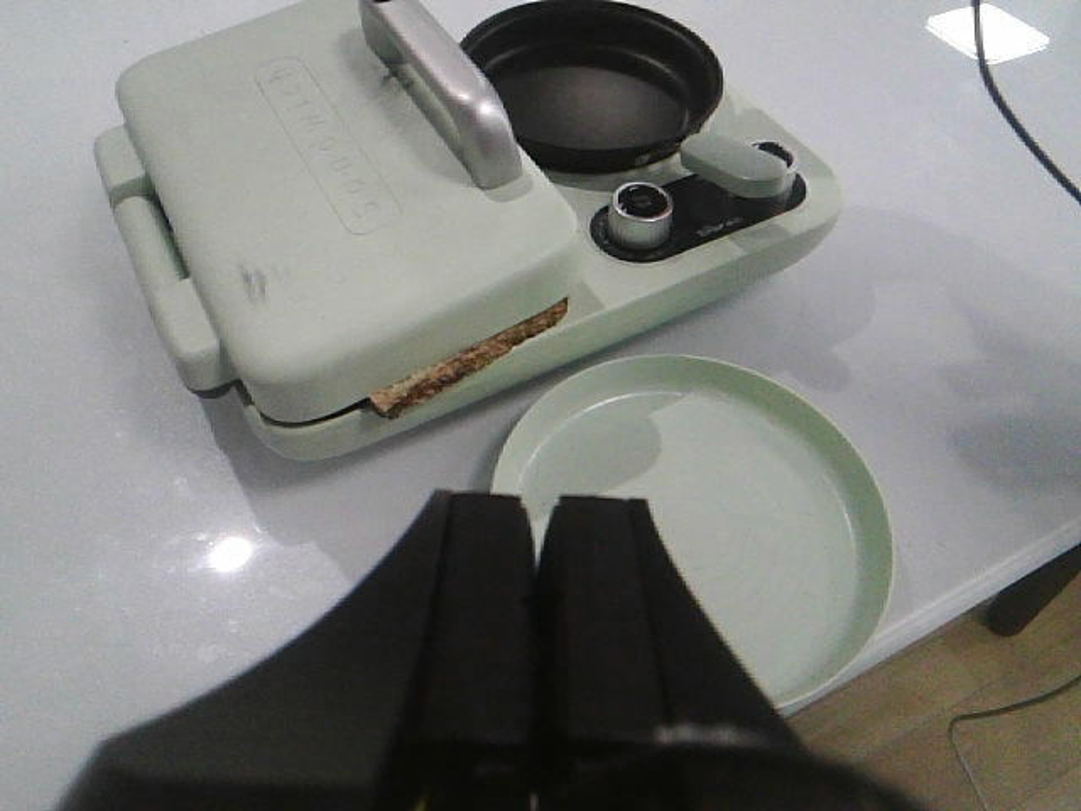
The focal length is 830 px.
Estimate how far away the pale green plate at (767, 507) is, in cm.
38.0
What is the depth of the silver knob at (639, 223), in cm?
45.2
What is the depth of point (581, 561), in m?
0.095
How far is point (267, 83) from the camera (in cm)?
43.6
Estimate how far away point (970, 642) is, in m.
1.188
